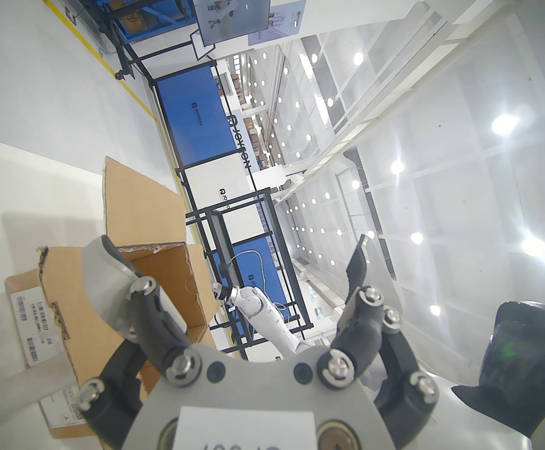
depth reading for the spot at (84, 44): 5.3 ft
Euclidean the spot at (454, 226)–the spot at (84, 44): 19.3 ft
measured depth of the spot at (181, 258): 1.8 ft
the spot at (67, 109) observed depth: 4.2 ft
the spot at (153, 66) to the spot at (302, 64) dist: 10.9 ft
